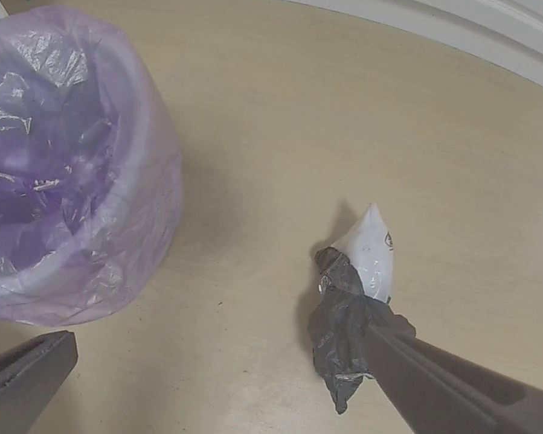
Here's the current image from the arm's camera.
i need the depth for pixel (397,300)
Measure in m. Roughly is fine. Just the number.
0.41
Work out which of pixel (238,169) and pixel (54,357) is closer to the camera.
pixel (54,357)
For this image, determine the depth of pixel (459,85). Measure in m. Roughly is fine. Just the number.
0.54
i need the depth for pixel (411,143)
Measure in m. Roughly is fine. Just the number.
0.48
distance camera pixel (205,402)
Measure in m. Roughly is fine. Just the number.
0.34
